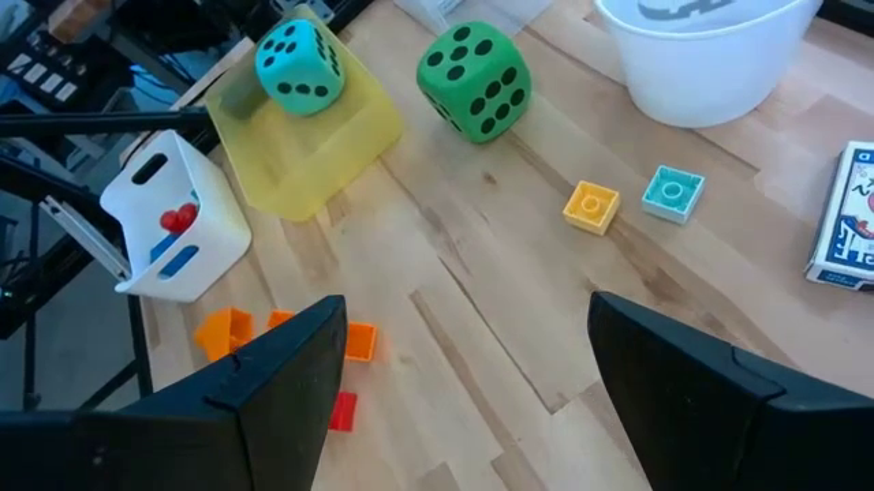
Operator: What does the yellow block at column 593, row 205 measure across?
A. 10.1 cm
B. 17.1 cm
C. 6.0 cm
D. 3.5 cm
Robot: D
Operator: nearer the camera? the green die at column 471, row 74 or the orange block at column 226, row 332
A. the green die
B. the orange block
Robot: A
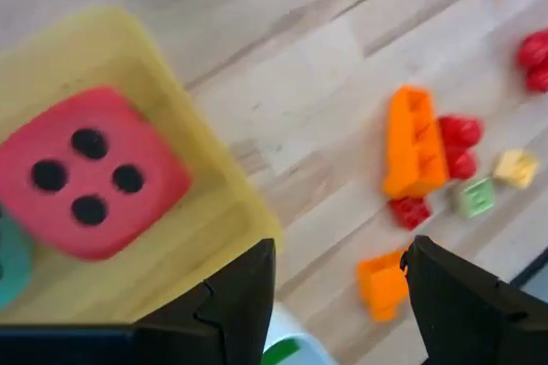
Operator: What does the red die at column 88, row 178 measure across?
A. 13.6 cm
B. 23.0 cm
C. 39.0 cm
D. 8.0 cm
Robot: D
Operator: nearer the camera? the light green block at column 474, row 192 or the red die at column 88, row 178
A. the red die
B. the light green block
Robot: A
